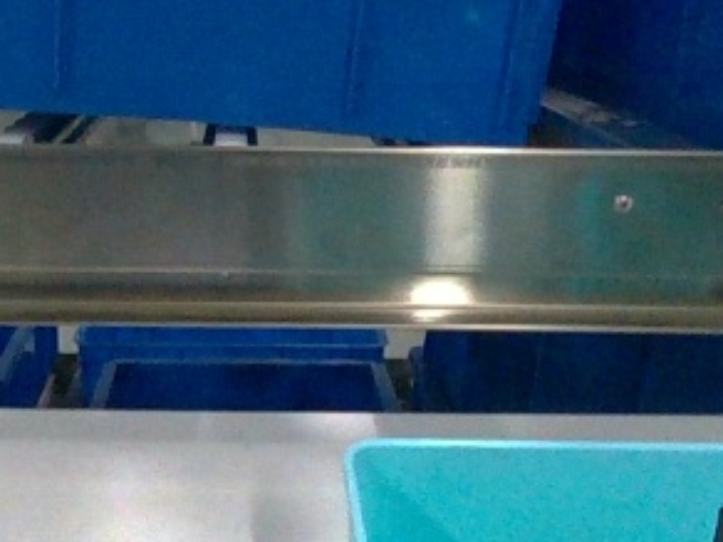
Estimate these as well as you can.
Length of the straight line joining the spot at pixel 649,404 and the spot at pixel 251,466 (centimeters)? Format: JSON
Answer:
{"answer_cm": 49.5}
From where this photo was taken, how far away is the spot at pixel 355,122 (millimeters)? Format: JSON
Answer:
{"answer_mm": 656}
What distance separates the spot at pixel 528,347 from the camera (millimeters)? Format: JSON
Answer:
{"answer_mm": 917}
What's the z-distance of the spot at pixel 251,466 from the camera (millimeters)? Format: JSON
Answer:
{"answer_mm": 556}
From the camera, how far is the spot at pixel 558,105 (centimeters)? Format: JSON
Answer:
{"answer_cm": 71.0}
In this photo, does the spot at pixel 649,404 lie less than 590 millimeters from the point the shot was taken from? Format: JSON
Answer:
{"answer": false}
